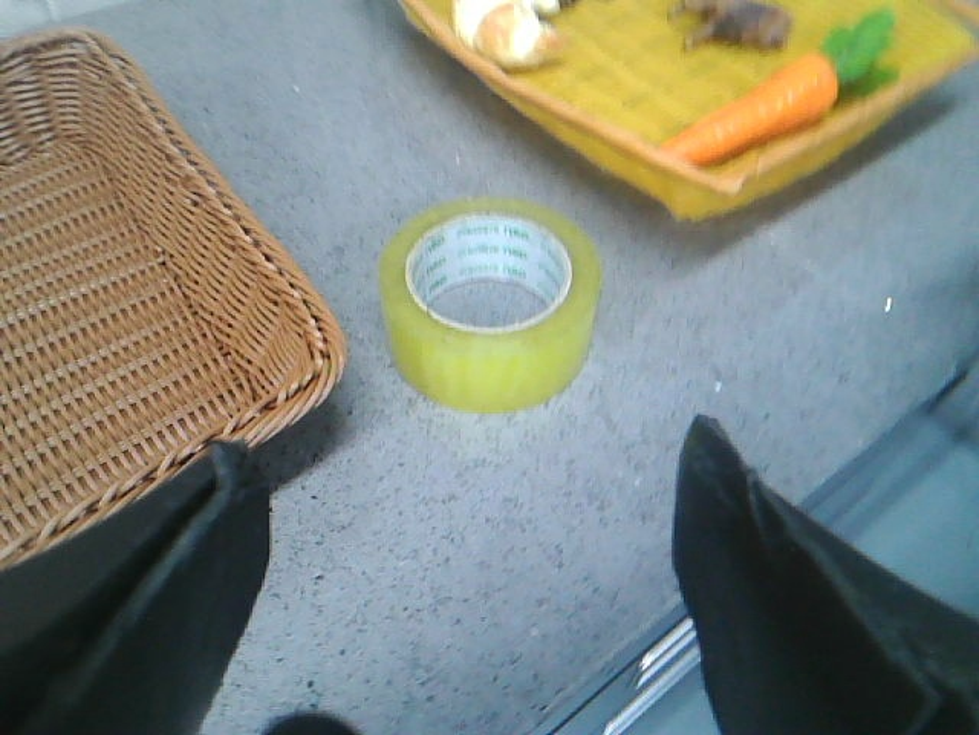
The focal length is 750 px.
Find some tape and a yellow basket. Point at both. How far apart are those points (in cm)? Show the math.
Tape: pixel (487, 368), depth ~ 34.4 cm
Yellow basket: pixel (627, 88), depth ~ 53.4 cm
Offset in the image plane ~ 21.4 cm
Depth offset = 53.4 - 34.4 = 19.0 cm
Total distance = sqrt(offset in the image plane**2 + depth offset**2) = sqrt(21.4**2 + 19.0**2) = 28.6 cm
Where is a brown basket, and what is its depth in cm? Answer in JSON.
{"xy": [164, 329], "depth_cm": 38.8}
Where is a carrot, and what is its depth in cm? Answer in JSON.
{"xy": [800, 92], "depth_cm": 46.2}
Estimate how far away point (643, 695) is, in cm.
30.6
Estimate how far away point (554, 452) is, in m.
0.358
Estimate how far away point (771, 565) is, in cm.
8.7
